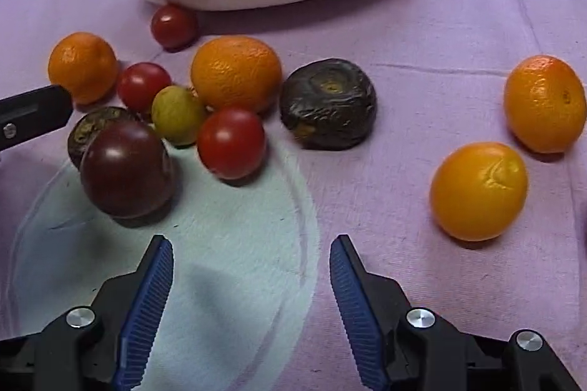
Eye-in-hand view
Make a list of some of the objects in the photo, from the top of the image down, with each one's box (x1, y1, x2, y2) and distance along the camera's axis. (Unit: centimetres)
red cherry tomato: [150, 4, 199, 51], 23.3 cm
black wrinkled dried fruit: [279, 59, 377, 150], 15.7 cm
red cherry tomato: [116, 62, 172, 115], 19.5 cm
green-yellow small fruit: [151, 85, 207, 147], 17.8 cm
red cherry tomato: [197, 107, 267, 181], 15.6 cm

